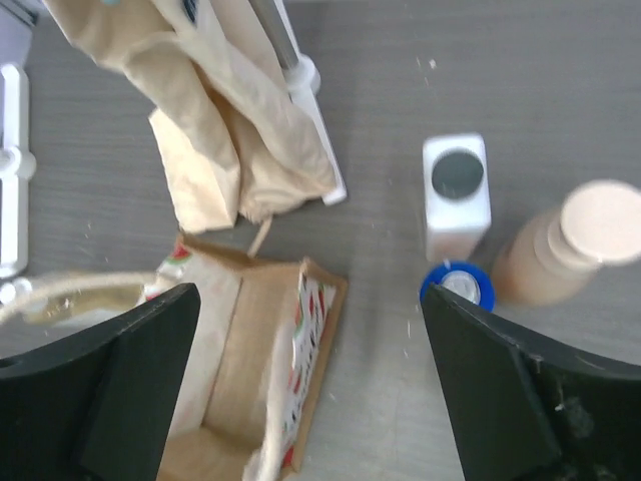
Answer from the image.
### Say the depth of pixel (x=276, y=108). Give it in centimetres.
Approximately 29.8 centimetres.

### Pixel (x=516, y=38) — depth, in centimetres?
Approximately 46.7 centimetres.

### ok so pixel (x=90, y=47) and pixel (x=476, y=432), which one is further away from the camera in this shot
Pixel (x=90, y=47).

### Would pixel (x=171, y=451) be farther from the viewpoint than pixel (x=137, y=176)?
No.

### Let me know the depth of pixel (x=398, y=449). Give it in centimetres.
Approximately 41.0 centimetres.

### what's the real distance pixel (x=171, y=451) to pixel (x=398, y=449)
Give it in centimetres.
Approximately 22.9 centimetres.

### Not the pixel distance, the real one: how far is pixel (x=476, y=432) from pixel (x=90, y=47), in centimetres?
Approximately 26.6 centimetres.

### What's the straight distance from pixel (x=137, y=176) over to pixel (x=516, y=38), in centimetres?
Approximately 53.4 centimetres.

